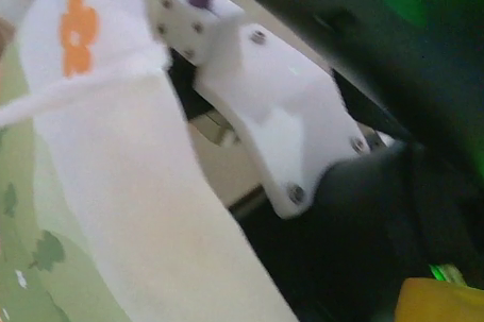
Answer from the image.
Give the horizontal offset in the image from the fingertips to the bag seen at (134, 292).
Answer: 16 mm left
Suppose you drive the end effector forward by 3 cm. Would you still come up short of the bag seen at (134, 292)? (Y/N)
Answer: N
